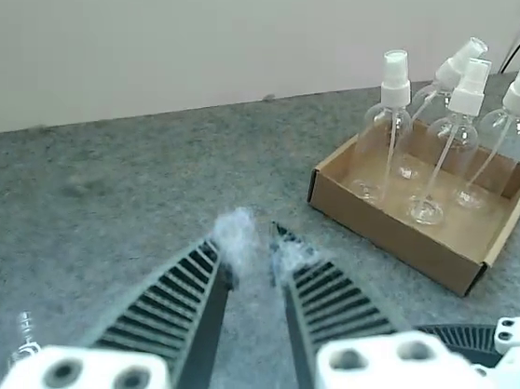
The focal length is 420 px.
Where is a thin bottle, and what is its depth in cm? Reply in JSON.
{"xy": [383, 137], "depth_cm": 37.4}
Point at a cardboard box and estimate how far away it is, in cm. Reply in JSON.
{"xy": [453, 251], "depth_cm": 30.5}
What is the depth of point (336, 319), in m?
0.09
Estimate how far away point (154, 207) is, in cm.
37.0
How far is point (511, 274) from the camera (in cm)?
34.1
